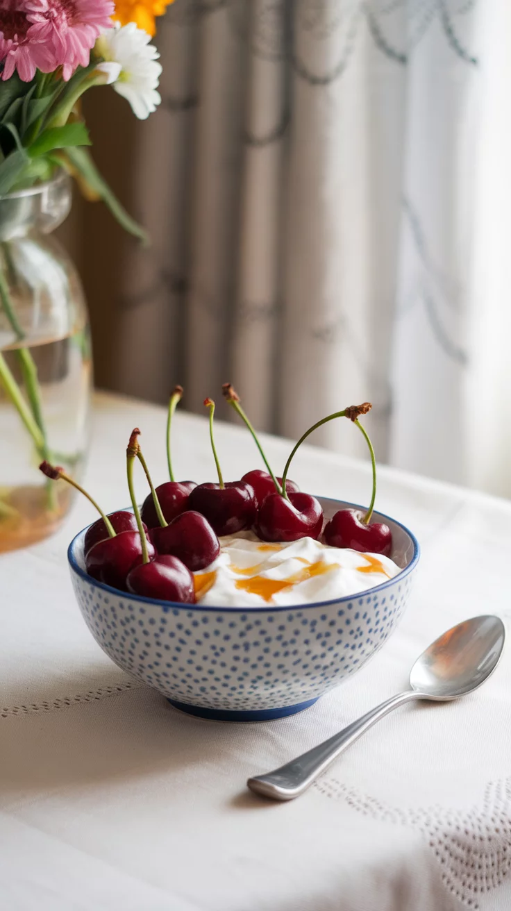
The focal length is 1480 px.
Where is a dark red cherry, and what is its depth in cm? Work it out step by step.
Pixel: (187, 540)
Endpoints: (152, 528), (219, 551)
Span in pixels = sqrt((219 - 152)^2 + (551 - 528)^2) = 71 px
Actual span: about 2.7 cm
Distance = focal length * actual span / span in pixels = 1480 * 2.7 / 71 = 56.3 cm
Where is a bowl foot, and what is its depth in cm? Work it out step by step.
Pixel: (241, 714)
Endpoints: (174, 707), (316, 701)
Span in pixels = sqrt((316 - 174)^2 + (707 - 701)^2) = 142 px
Actual span: about 5.5 cm
Distance = focal length * actual span / span in pixels = 1480 * 5.5 / 142 = 57.3 cm
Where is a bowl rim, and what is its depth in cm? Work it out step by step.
Pixel: (256, 609)
Endpoints: (73, 571), (414, 566)
Span in pixels = sqrt((414 - 73)^2 + (571 - 566)^2) = 341 px
Actual span: about 12.7 cm
Distance = focal length * actual span / span in pixels = 1480 * 12.7 / 341 = 55.1 cm
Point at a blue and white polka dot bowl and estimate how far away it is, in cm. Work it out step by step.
Pixel: (245, 639)
Endpoints: (103, 648), (396, 626)
Span in pixels = sqrt((396 - 103)^2 + (648 - 626)^2) = 294 px
Actual span: about 10.6 cm
Distance = focal length * actual span / span in pixels = 1480 * 10.6 / 294 = 53.4 cm
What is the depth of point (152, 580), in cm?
53.0
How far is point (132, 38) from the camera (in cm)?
66.2
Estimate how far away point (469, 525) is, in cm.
78.3
